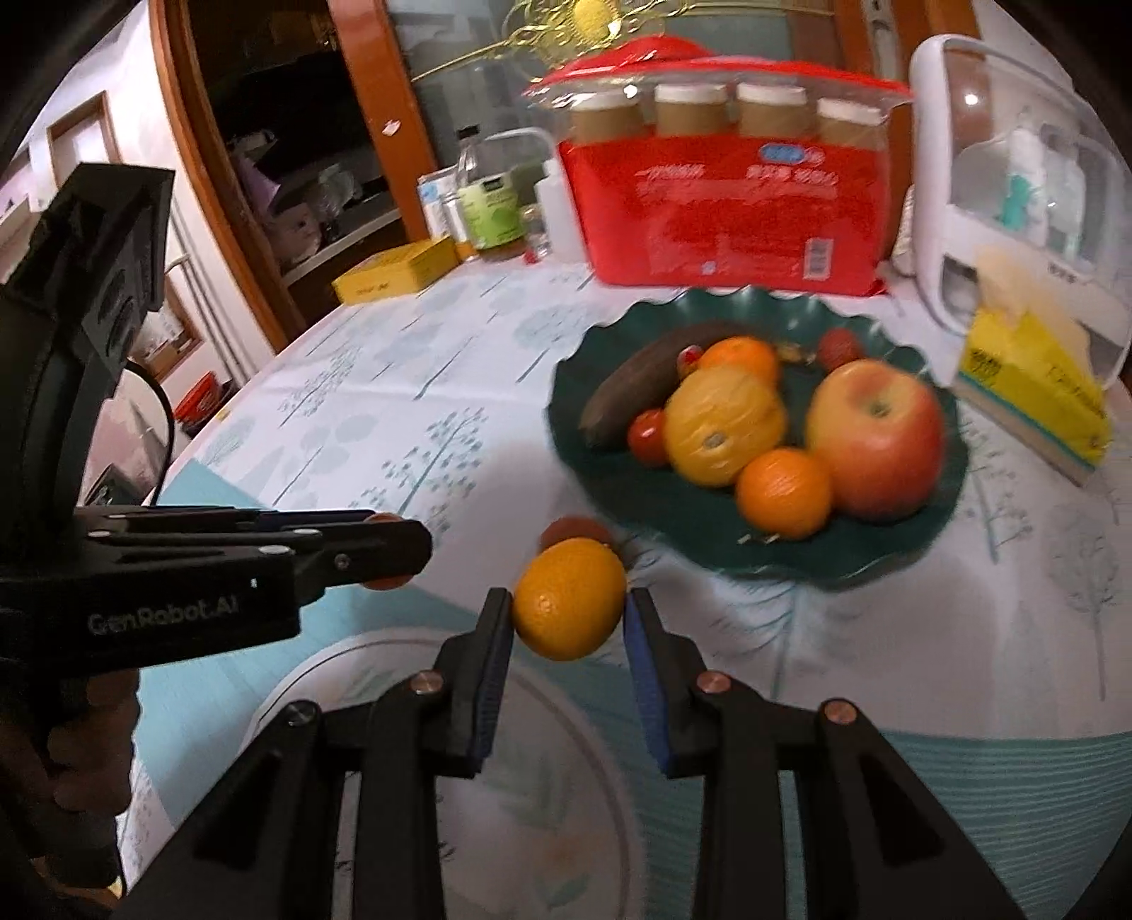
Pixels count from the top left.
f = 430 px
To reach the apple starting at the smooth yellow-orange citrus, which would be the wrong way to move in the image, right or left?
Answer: Left
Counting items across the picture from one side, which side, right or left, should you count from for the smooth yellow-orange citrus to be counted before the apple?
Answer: Left
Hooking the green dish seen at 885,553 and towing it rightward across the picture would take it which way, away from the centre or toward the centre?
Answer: Away from the centre
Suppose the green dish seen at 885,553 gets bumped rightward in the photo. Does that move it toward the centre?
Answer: No
